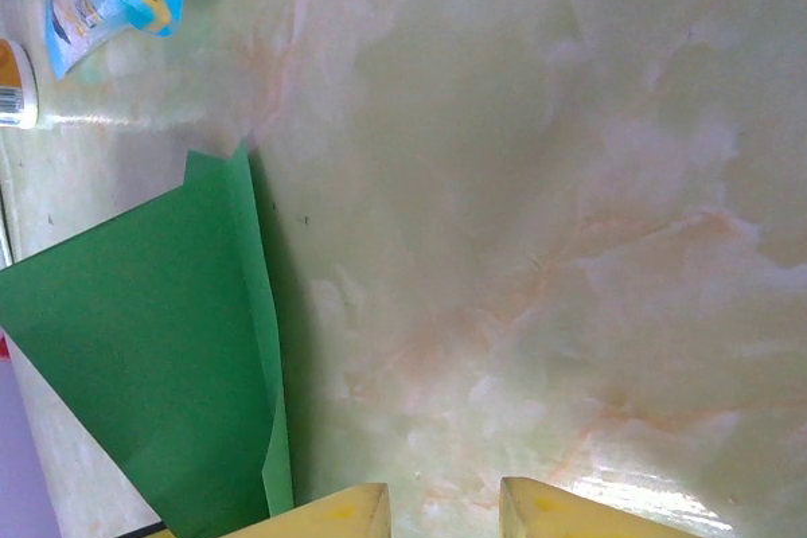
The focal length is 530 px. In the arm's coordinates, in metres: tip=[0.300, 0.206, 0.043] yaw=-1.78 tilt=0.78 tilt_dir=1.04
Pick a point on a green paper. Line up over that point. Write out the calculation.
Green paper: pixel (141, 318)
Where the gripper would land: (538, 443)
Gap right in the picture ≈ -0.115 m
Gap up in the picture ≈ 0.018 m
Picture right, in the arm's axes = (cos(yaw), sin(yaw)) = (cos(-1.78), sin(-1.78)) = (-0.208, -0.978)
Picture up, in the arm's axes = (-sin(yaw), cos(yaw)) = (0.978, -0.208)
Move = gap right · picture right + gap up · picture up = -0.115 · (-0.208, -0.978) + 0.018 · (0.978, -0.208) = (0.042, 0.109) m
New position = tip + move = (0.300, 0.206) + (0.042, 0.109) = (0.342, 0.315) m
Distance to move = √(0.042² + 0.109²) = 0.117 m
Lined up already (within 0.02 m)? 0.117 ≥ 0.02, so no
